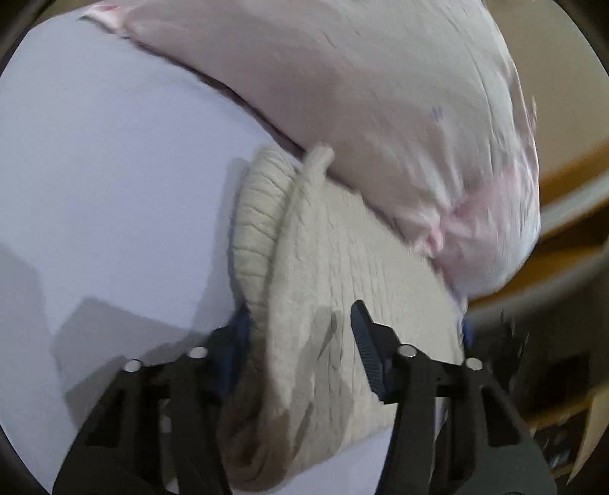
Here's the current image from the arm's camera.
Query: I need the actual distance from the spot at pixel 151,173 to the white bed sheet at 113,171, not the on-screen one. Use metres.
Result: 0.021 metres
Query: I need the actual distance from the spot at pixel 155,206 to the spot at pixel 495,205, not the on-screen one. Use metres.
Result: 0.484 metres
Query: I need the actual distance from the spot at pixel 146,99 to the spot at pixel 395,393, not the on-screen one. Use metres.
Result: 0.197 metres
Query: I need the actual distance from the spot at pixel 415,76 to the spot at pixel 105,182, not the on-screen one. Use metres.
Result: 0.261 metres
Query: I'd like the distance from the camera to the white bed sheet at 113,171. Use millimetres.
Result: 80 millimetres
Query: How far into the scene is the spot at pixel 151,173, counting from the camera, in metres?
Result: 0.096 metres
